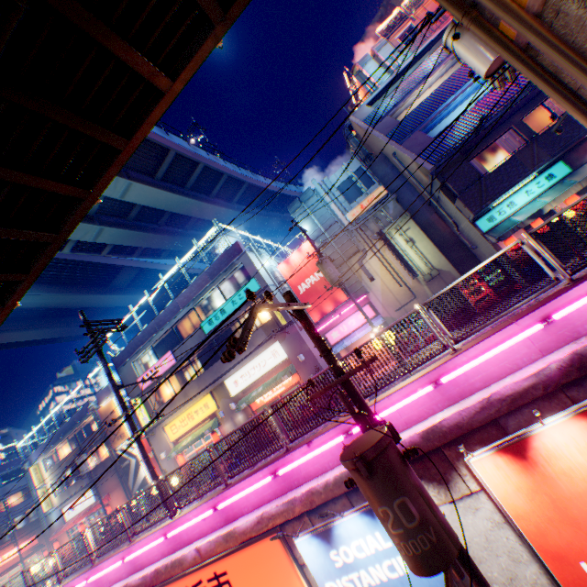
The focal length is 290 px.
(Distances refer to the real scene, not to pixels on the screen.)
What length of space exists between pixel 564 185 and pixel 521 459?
1447 centimetres

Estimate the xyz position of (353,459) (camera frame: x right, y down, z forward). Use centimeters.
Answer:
(82, 225, 399)

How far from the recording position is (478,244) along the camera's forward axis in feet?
54.6

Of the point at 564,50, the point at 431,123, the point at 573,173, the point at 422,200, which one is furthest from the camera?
the point at 422,200

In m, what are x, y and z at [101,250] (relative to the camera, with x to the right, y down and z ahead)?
(-20.49, -4.55, 31.30)

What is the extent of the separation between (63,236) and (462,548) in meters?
11.4

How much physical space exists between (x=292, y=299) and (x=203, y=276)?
17.7 m

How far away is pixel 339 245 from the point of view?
1941 cm

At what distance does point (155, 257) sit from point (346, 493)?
36664 mm

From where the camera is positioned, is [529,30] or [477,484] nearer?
[529,30]

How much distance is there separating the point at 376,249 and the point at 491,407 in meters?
14.2

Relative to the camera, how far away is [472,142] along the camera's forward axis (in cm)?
1494

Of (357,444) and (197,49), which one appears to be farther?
(197,49)

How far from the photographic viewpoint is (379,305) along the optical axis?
18.8m

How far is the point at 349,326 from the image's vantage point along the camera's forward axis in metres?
19.9

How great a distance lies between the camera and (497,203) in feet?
47.0

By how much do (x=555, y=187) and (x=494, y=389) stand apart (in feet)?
44.9

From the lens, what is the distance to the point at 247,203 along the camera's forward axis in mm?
38438

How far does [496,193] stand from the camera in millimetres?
13930

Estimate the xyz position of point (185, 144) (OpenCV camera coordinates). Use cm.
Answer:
(-1035, -1431, 2819)

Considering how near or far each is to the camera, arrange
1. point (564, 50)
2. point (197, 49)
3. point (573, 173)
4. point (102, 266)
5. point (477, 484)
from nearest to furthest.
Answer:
point (564, 50)
point (477, 484)
point (197, 49)
point (573, 173)
point (102, 266)

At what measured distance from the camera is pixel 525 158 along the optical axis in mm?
13516
